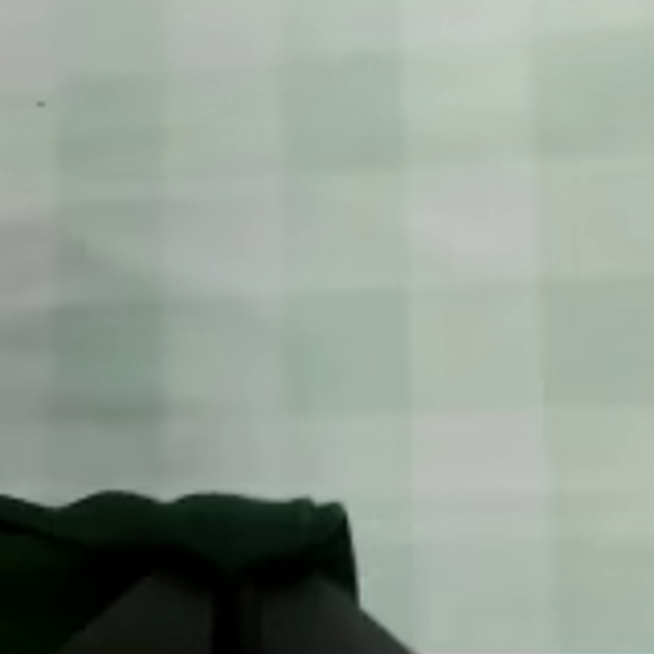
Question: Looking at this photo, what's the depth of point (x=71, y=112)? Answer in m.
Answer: From the lens, point (x=71, y=112) is about 0.31 metres away.

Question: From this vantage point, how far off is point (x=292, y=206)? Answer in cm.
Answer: The estimated depth of point (x=292, y=206) from the camera is 31 centimetres.

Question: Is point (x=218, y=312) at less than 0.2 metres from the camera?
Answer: No

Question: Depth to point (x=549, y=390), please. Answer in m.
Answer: Relative to the camera, point (x=549, y=390) sits at a depth of 0.29 metres.

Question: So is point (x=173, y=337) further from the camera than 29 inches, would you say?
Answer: No

